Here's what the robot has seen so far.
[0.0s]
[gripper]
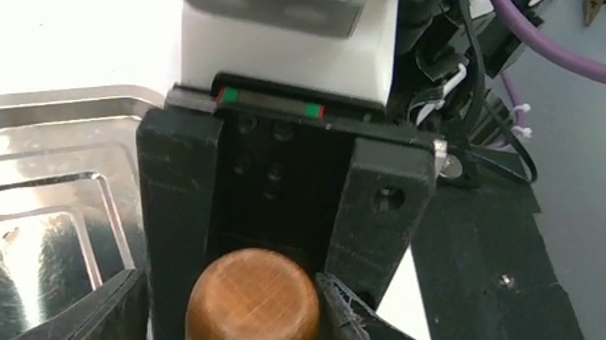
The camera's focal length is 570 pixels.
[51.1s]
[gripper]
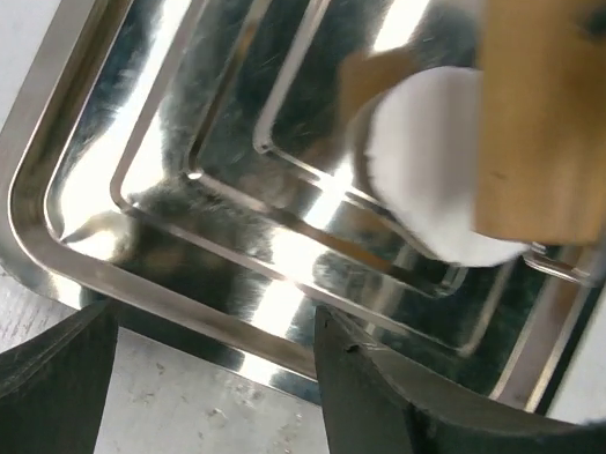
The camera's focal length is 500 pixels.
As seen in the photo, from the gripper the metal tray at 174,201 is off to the left.
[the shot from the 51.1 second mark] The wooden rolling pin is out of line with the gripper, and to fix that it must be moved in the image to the left.
